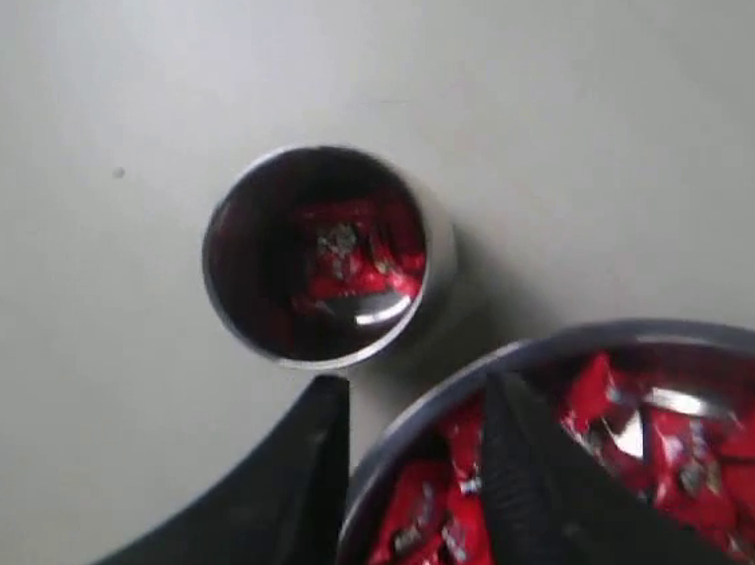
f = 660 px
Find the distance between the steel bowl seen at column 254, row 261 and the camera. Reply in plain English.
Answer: The distance between the lens and the steel bowl seen at column 254, row 261 is 20.6 centimetres.
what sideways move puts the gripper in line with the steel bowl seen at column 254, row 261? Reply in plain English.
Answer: For the fingers to line up with the steel bowl seen at column 254, row 261, the hand should shift 5.0 centimetres left.
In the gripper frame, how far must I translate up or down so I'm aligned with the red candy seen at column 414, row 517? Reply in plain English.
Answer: The TCP, moving up or down in the gripper's frame to center on the red candy seen at column 414, row 517, needs to go 9.5 centimetres down.
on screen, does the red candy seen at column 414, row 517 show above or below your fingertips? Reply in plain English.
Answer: In the frame, the red candy seen at column 414, row 517 is below the fingertips.
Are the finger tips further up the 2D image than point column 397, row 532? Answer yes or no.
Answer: Yes.
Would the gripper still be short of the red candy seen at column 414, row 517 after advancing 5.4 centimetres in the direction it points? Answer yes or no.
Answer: yes
